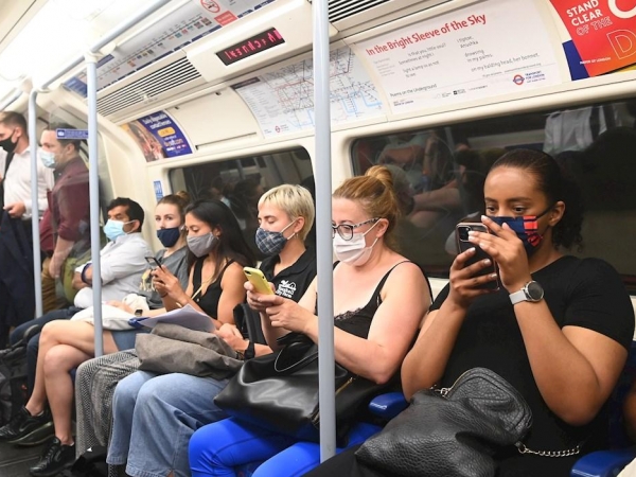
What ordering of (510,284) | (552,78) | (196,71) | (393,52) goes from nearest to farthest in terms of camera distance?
(510,284) → (552,78) → (393,52) → (196,71)

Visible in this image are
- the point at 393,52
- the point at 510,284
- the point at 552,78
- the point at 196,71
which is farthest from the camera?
the point at 196,71

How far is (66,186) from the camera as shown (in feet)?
14.6

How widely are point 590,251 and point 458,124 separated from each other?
85 cm

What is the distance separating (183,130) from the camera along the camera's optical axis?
498 cm

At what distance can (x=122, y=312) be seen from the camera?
3.66 metres

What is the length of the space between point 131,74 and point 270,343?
2759 millimetres

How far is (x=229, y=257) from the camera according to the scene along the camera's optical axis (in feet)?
11.6

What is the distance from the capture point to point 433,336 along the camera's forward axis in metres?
1.98

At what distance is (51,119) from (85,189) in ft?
2.64

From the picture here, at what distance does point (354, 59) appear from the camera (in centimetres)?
310

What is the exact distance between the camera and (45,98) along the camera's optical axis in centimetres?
458

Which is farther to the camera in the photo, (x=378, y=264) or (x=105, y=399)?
(x=105, y=399)

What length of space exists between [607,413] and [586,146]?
1.10 m

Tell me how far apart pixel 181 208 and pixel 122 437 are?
2031mm

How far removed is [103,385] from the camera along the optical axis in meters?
3.09

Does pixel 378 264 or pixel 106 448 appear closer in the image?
pixel 378 264

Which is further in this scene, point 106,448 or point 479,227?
point 106,448

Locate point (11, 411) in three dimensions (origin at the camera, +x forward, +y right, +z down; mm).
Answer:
(3966, -1977, 1117)

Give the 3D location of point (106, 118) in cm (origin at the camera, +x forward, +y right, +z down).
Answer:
(562, -194, -110)

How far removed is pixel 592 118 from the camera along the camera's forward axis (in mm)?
2371

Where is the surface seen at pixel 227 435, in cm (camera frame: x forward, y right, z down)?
(228, -34, 74)

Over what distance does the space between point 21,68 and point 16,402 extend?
2864 millimetres
